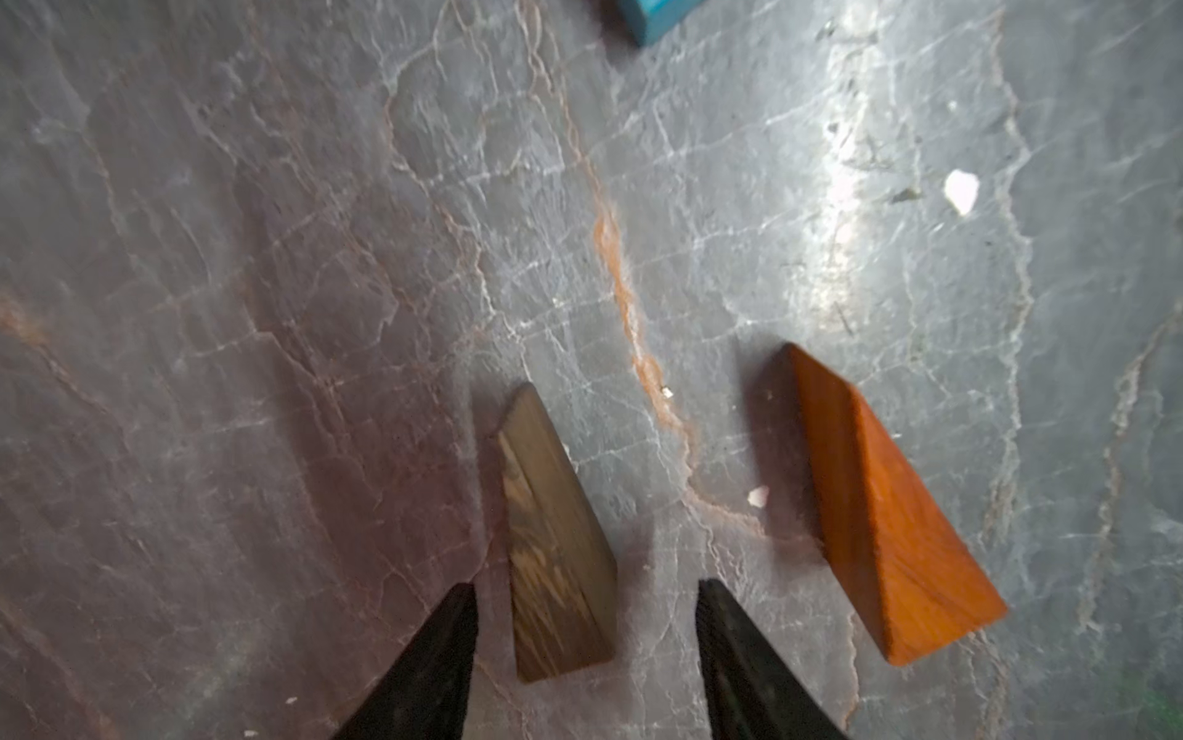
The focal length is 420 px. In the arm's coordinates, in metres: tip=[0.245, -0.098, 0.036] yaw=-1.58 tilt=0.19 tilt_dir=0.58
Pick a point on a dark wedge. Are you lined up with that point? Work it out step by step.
Dark wedge: at (557, 546)
Spot straight below the gripper: (587, 602)
Error right in the picture ≈ -0.006 m
Error up in the picture ≈ 0.015 m
Picture right, in the arm's axes = (cos(yaw), sin(yaw)) = (cos(-1.58), sin(-1.58)) = (-0.009, -1.000)
Picture up, in the arm's axes = (-sin(yaw), cos(yaw)) = (1.000, -0.009)
Move = error right · picture right + error up · picture up = -0.006 · (-0.009, -1.000) + 0.015 · (1.000, -0.009) = (0.015, 0.006) m
Goal = tip + move = (0.245, -0.098) + (0.015, 0.006) = (0.260, -0.092) m
Length of the move = √(0.015² + 0.006²) = 0.016 m
Lined up (within 0.02 m)? 0.016 < 0.02, so yes
